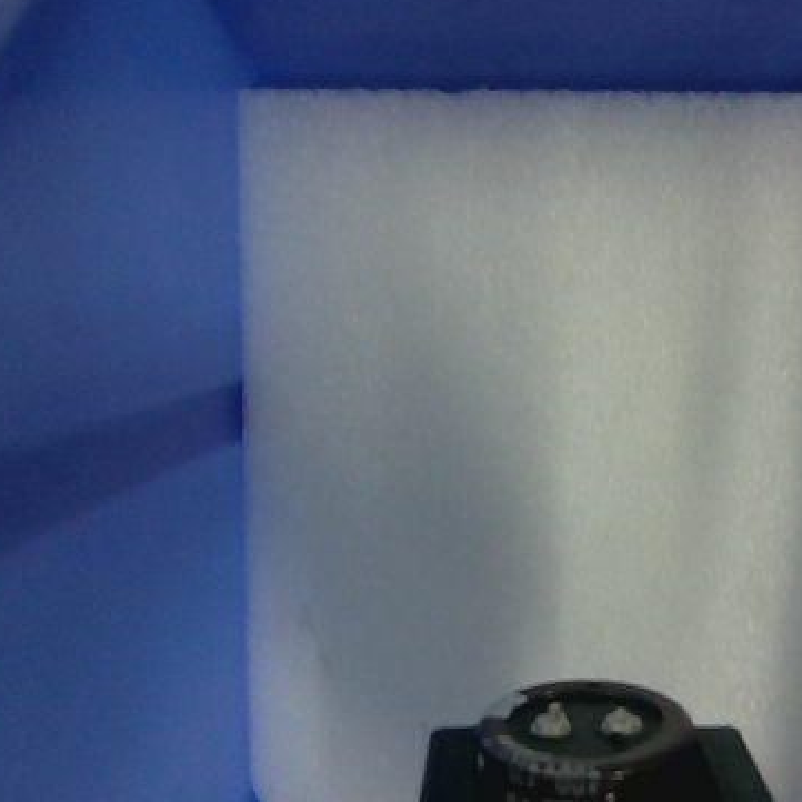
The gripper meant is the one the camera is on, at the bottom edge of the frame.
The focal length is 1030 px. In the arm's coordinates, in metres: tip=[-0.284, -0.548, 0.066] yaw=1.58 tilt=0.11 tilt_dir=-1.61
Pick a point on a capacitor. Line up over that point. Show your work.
Capacitor: at (583, 760)
Going straight down, the gripper lands at: (585, 790)
Gap right in the picture: about 0.001 m
Gap up in the picture: about 0.018 m
Picture right, in the arm's axes = (cos(yaw), sin(yaw)) = (cos(1.58), sin(1.58)) = (-0.009, 1.000)
Picture up, in the arm's axes = (-sin(yaw), cos(yaw)) = (-1.000, -0.009)
Move = gap right * picture right + gap up * picture up = 0.001 * (-0.009, 1.000) + 0.018 * (-1.000, -0.009) = (-0.018, 0.001) m
New position = tip + move = (-0.284, -0.548) + (-0.018, 0.001) = (-0.302, -0.547) m
Length of the move = sqrt((-0.018)^2 + 0.001^2) = 0.018 m
Already lined up (within 0.02 m)? 0.018 < 0.02, so yes
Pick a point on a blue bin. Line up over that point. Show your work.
Blue bin: at (21, 505)
Going straight down, the gripper lands at: (585, 790)
Gap right in the picture: about -0.073 m
Gap up in the picture: about 0.050 m
Picture right, in the arm's axes = (cos(yaw), sin(yaw)) = (cos(1.58), sin(1.58)) = (-0.009, 1.000)
Picture up, in the arm's axes = (-sin(yaw), cos(yaw)) = (-1.000, -0.009)
Move = gap right * picture right + gap up * picture up = -0.073 * (-0.009, 1.000) + 0.050 * (-1.000, -0.009) = (-0.049, -0.073) m
New position = tip + move = (-0.284, -0.548) + (-0.049, -0.073) = (-0.333, -0.621) m
Length of the move = sqrt((-0.049)^2 + (-0.073)^2) = 0.088 m
Already lined up (within 0.02 m)? 0.088 >= 0.02, so no
